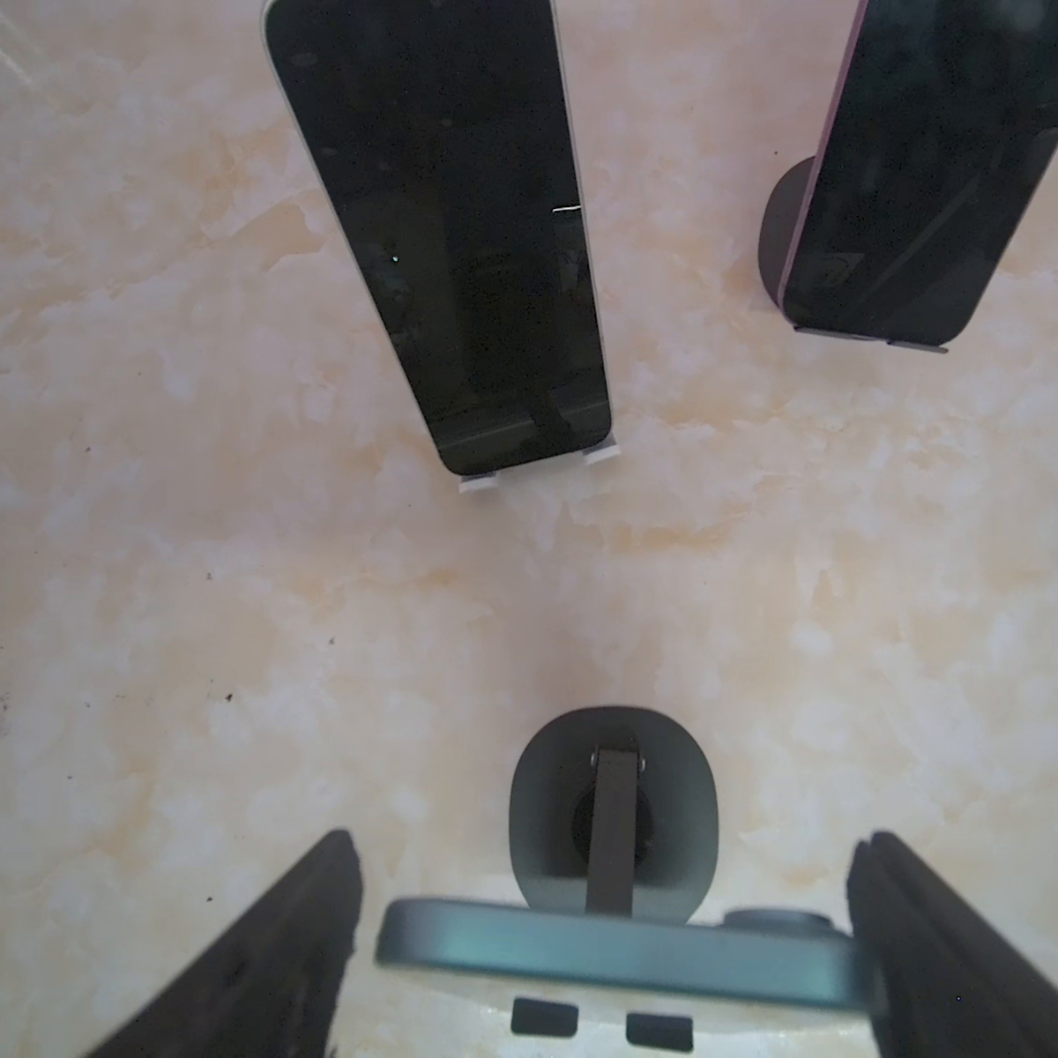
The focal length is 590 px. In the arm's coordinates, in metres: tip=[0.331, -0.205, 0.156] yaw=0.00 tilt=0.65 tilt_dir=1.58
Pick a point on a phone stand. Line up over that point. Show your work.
Phone stand: at (614, 805)
Spot straight below the gripper: (598, 872)
Error right in the image ≈ 0.005 m
Error up in the image ≈ -0.019 m (as if seen from straight overhead; perspective puts the point's pixel above the landing spot)
Image right, in the arm's axes = (cos(yaw), sin(yaw)) = (cos(0.00), sin(0.00)) = (1.000, 0.000)
Image up, in the arm's axes = (-sin(yaw), cos(yaw)) = (0.000, 1.000)
Move = error right × image right + error up × image up = 0.005 × (1.000, 0.000) + (-0.019) × (0.000, 1.000) = (0.005, -0.019) m
Goal = tip + move = (0.331, -0.205) + (0.005, -0.019) = (0.336, -0.224) m
Length of the move = √(0.005² + (-0.019)²) = 0.01965 m
Already lined up (within 0.02 m)? 0.01965 < 0.02, so yes
